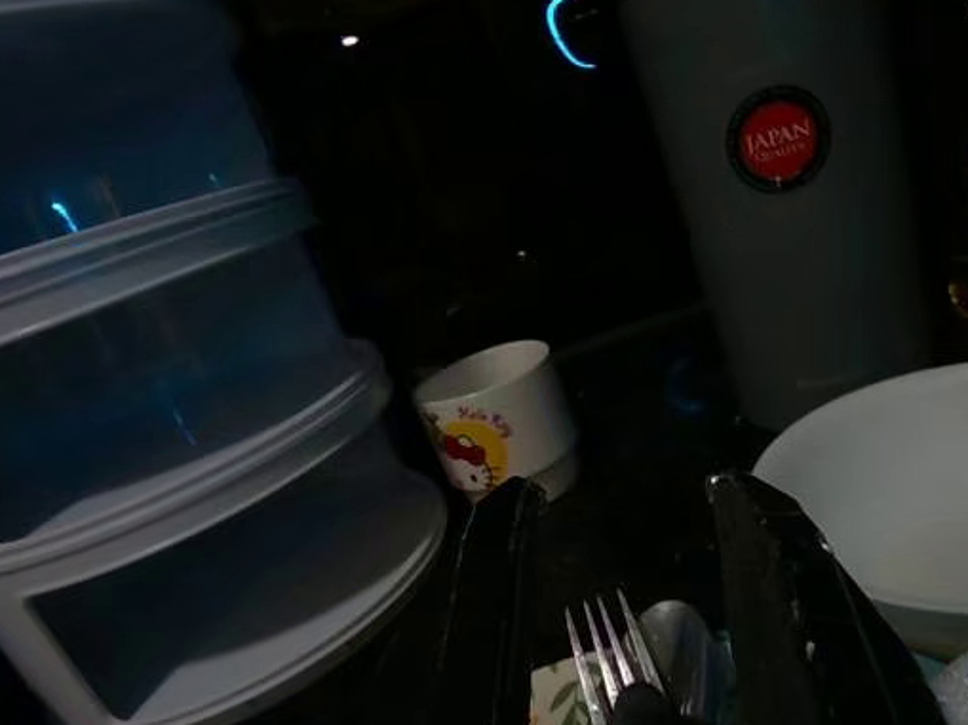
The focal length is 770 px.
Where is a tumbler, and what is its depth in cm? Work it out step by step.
Pixel: (799, 174)
Edge pixels: (684, 211), (900, 143)
Size in pixels = sqrt((900 - 684)**2 + (211 - 143)**2) = 226 px
True size ~ 11.2 cm
Depth = focal length * true size / size in pixels = 770 * 11.2 / 226 = 38.2 cm
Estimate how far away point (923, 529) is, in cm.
30.9
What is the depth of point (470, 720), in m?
0.066
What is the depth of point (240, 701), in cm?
32.8
